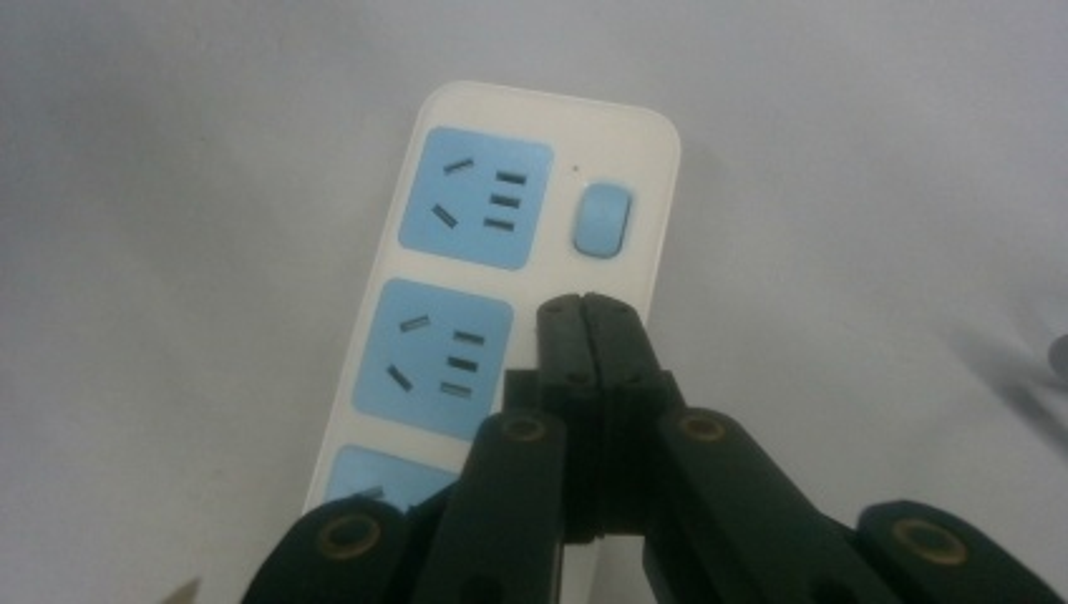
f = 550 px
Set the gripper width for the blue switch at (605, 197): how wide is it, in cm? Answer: I'd estimate 1.2 cm.
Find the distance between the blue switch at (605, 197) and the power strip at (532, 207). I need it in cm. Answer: Somewhere around 1.8 cm.
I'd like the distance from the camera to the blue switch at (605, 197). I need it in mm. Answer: That's 131 mm.
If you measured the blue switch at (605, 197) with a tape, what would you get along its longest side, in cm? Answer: 1.7 cm, roughly.
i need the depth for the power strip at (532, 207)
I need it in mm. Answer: It's roughly 135 mm from the lens.
